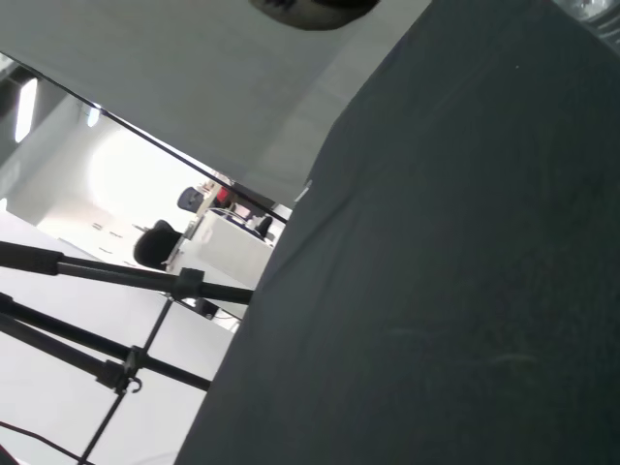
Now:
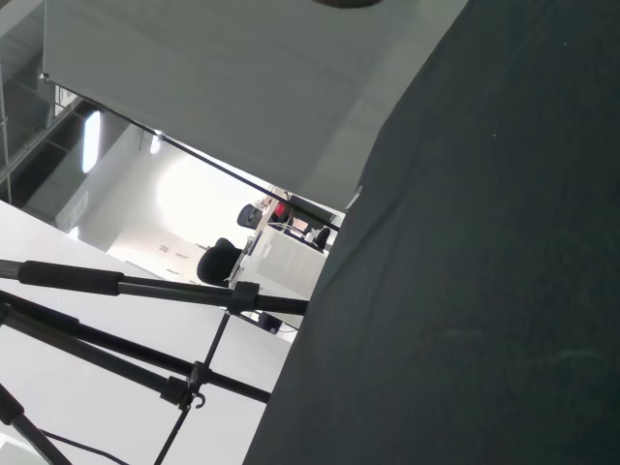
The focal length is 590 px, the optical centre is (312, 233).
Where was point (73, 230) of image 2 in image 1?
[1, 201]
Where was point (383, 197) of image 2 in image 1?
[334, 194]
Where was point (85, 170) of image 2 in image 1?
[18, 139]
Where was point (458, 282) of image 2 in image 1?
[407, 284]
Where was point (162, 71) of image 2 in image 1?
[109, 45]
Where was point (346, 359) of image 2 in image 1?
[292, 351]
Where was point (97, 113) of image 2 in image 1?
[34, 81]
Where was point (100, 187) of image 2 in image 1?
[32, 158]
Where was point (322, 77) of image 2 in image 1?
[274, 65]
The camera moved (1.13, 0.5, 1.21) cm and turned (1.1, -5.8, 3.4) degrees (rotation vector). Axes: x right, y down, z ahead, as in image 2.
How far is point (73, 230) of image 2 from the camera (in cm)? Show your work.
In image 1: (1, 201)
Lens distortion: small
With the camera's turn undone = (1, 201) rotated by (-1.1, 5.8, -3.4) degrees = (73, 229)
Disparity in y = 229 − 230 = -1 px, too small to triangulate
Estimated depth ≈ 709.8 cm
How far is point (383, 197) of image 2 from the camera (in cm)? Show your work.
In image 1: (334, 194)
Lens distortion: small
With the camera's turn undone = (334, 194) rotated by (-1.1, 5.8, -3.4) degrees = (392, 202)
Disparity in x = 392 − 383 = 9 px, too small to triangulate
Estimated depth ≈ 60.5 cm
